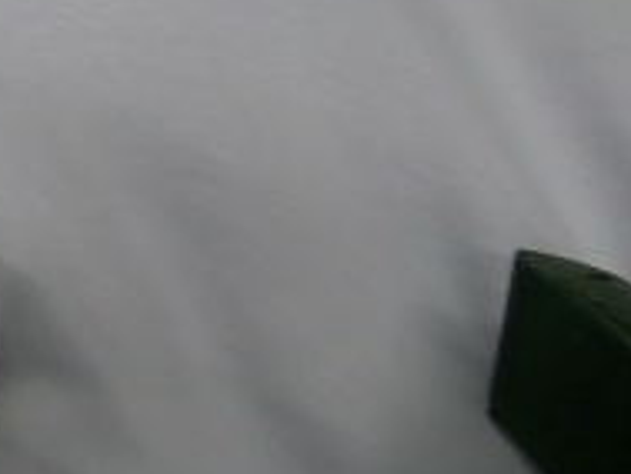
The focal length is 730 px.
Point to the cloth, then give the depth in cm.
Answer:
(188, 58), 14.0 cm

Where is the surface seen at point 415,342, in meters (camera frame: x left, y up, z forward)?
(-0.016, -0.018, 0.126)

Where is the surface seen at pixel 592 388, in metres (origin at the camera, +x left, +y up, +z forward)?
(-0.030, -0.017, 0.086)

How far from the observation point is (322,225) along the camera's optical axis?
13.1 cm

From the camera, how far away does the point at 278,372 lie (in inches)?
4.67

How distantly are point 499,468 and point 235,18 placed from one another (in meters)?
0.095

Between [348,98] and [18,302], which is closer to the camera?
[18,302]

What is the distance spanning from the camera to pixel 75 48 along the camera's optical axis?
13.7cm

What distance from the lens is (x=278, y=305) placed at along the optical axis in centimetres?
12.3

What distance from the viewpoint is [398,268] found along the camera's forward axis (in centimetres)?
13.1

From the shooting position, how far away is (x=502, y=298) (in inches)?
5.22

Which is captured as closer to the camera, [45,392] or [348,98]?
[45,392]

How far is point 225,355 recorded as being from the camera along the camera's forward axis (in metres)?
0.118

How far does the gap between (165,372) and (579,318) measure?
6.1cm

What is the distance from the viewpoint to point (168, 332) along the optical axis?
11.8 centimetres

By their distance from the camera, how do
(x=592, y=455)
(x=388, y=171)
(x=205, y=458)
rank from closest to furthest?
(x=592, y=455) → (x=205, y=458) → (x=388, y=171)

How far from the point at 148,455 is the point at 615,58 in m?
0.116
